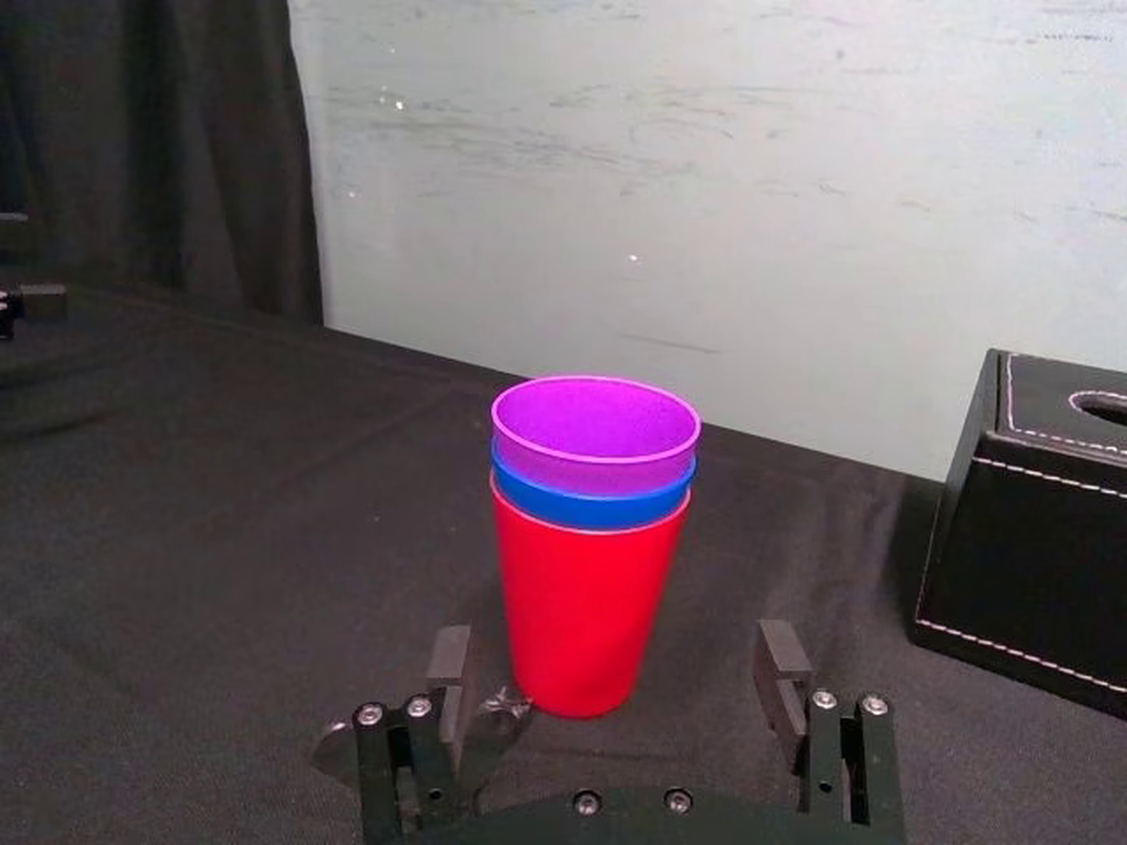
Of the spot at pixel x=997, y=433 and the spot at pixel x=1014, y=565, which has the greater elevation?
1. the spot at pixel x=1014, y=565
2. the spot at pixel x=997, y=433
2. the spot at pixel x=997, y=433
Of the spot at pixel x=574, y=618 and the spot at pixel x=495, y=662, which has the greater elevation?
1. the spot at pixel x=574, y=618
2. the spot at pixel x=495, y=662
1. the spot at pixel x=574, y=618
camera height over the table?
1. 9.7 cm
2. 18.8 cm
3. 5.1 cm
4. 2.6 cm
2. 18.8 cm
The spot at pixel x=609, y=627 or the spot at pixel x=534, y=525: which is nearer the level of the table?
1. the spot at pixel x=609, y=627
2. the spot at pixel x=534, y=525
1. the spot at pixel x=609, y=627
